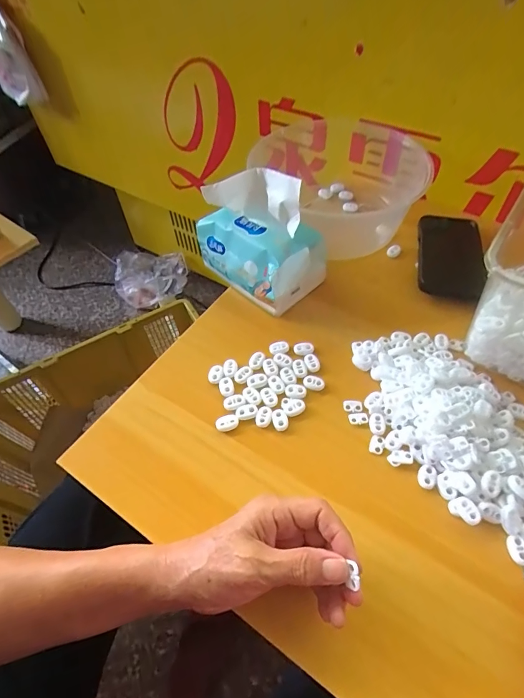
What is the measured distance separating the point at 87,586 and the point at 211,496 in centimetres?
11.7

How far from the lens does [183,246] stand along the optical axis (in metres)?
1.228

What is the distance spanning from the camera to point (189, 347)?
47.3 centimetres

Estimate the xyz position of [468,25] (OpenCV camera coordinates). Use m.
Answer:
(0.413, -0.648, 0.786)

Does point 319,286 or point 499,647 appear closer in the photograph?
point 499,647

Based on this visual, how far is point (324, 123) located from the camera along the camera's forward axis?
1.984ft

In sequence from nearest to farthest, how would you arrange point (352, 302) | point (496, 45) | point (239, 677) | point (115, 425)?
point (115, 425), point (352, 302), point (239, 677), point (496, 45)

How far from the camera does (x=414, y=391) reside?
38.5 centimetres

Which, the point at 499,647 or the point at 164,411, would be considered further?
the point at 164,411

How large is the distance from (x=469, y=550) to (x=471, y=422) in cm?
10.6

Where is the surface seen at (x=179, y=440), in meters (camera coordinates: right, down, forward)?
(-0.084, 0.093, 0.398)

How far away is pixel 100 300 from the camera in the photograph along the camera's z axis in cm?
124.2

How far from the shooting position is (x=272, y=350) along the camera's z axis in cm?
44.5

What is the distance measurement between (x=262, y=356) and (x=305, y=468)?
0.432ft

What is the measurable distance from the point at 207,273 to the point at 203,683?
3.256 ft

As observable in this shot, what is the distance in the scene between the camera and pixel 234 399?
1.342 ft

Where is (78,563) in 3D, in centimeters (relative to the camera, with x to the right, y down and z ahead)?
(-13.7, 16.0, 29.3)

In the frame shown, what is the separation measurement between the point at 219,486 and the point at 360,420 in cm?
15.1

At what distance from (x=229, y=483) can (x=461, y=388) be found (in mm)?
244

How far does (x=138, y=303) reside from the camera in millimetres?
1202

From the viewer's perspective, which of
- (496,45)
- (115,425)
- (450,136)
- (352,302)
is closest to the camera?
(115,425)

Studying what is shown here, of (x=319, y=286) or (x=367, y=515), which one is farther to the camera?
(x=319, y=286)

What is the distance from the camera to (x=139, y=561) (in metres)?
0.288
